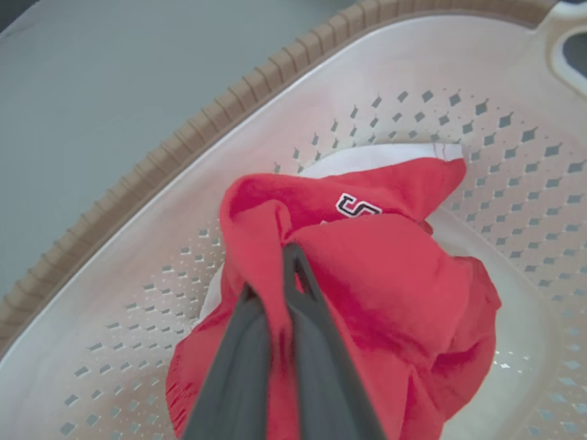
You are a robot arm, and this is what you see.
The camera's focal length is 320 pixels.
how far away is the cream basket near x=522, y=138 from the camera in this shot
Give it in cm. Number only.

14.2

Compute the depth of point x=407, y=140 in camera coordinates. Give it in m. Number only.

0.173

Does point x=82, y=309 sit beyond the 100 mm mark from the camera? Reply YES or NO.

YES

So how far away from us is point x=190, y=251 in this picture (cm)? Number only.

15.7

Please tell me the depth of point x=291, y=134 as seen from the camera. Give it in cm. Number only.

14.7

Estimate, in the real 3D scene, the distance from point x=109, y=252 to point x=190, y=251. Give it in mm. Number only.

39

